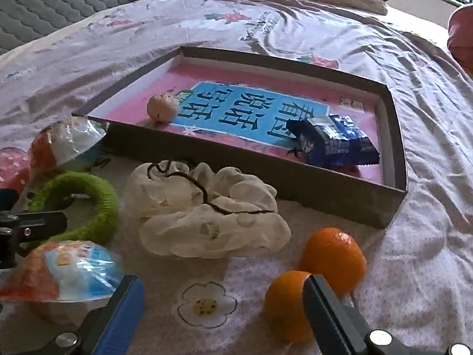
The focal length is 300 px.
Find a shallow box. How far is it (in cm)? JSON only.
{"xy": [392, 199], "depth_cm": 18.2}
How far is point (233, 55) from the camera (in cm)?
37.7
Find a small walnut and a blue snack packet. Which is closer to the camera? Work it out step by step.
Small walnut: pixel (163, 107), depth ≈ 26.8 cm
Blue snack packet: pixel (334, 141), depth ≈ 21.7 cm
Comparison: 21.7 < 26.8
Closer: blue snack packet
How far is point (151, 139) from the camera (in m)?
0.23
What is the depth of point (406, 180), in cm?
18.4
